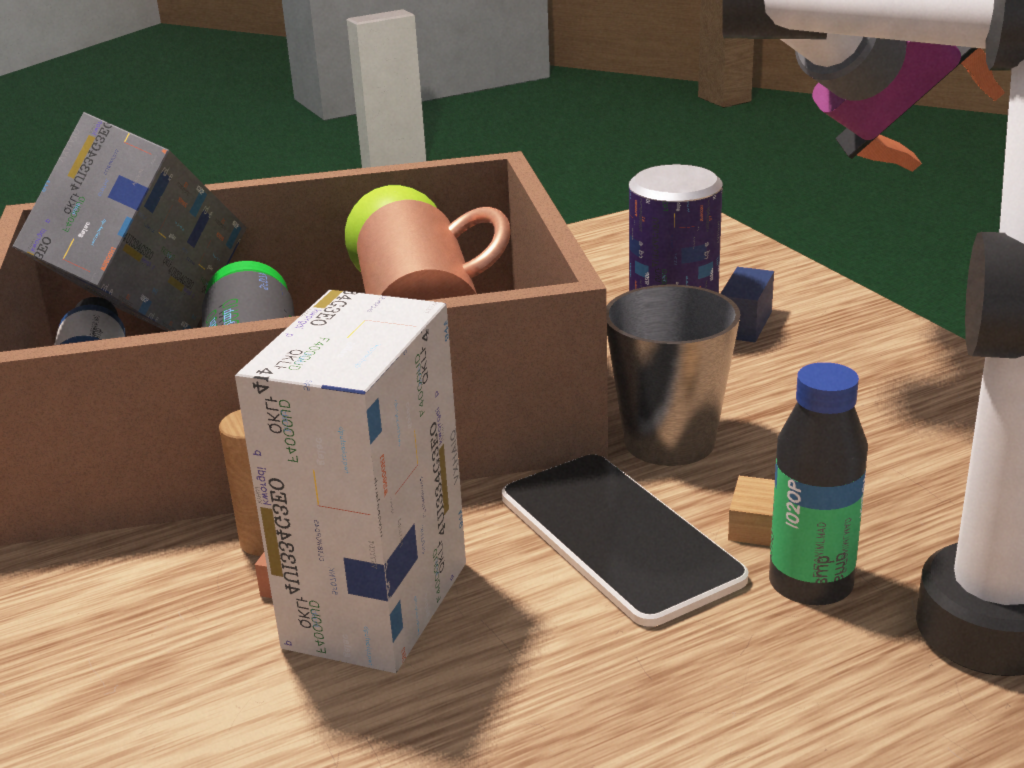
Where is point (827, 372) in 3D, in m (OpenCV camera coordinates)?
(0.159, -0.006, 0.657)

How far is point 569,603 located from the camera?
2.315ft

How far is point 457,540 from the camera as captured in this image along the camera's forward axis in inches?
28.42

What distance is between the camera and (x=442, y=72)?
3.633 m

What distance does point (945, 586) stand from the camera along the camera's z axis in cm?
64.9

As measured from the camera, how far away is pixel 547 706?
0.637 metres

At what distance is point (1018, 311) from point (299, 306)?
592 mm

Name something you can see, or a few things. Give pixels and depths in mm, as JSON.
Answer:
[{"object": "box", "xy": [356, 475], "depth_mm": 607}, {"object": "phone", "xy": [625, 540], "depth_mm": 740}]

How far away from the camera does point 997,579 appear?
0.629 meters

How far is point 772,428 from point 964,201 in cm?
216.4

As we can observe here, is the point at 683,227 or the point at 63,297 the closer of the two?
the point at 683,227

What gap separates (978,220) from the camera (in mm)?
2722

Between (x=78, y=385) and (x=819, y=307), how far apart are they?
21.96 inches

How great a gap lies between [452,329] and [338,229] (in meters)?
0.253

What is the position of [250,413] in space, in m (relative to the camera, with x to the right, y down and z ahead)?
(-0.123, 0.014, 0.612)

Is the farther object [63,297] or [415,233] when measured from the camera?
[63,297]

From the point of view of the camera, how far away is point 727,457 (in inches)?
32.55

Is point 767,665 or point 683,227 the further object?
point 683,227
